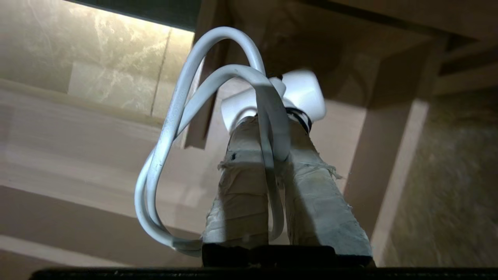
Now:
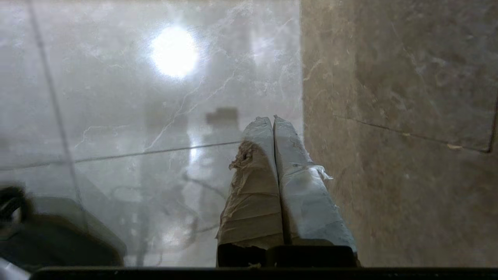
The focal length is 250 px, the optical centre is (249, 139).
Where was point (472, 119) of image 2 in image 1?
out of view
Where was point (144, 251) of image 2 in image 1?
out of view
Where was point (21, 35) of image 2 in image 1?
[143, 104]
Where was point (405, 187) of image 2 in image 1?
out of view
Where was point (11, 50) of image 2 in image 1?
[132, 111]
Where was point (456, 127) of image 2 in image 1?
out of view
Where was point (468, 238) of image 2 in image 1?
out of view
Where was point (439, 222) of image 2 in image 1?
out of view
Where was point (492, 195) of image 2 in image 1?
out of view
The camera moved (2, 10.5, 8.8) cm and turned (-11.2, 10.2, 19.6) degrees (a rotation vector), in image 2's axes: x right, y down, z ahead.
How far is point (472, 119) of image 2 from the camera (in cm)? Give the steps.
Same point in image 1: out of view, so can't triangulate
Depth: about 23.9 cm
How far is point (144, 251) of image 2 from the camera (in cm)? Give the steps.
Same point in image 1: out of view, so can't triangulate
Depth: about 62.2 cm
